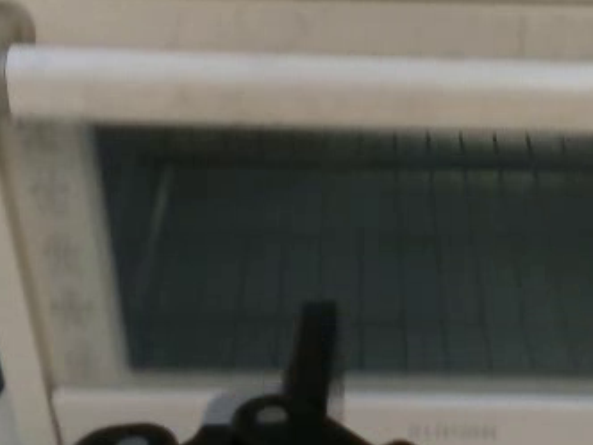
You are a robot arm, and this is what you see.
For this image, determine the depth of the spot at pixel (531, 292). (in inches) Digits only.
23.7
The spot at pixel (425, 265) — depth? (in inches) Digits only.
24.4
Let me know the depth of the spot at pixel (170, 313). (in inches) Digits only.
22.6
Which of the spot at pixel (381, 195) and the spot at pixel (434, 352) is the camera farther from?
spot at pixel (381, 195)
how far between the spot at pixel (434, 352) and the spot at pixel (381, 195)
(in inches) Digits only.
5.4
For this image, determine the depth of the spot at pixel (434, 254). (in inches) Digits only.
24.7
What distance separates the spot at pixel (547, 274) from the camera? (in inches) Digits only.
24.2
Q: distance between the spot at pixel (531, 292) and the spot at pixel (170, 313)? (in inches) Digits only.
7.8
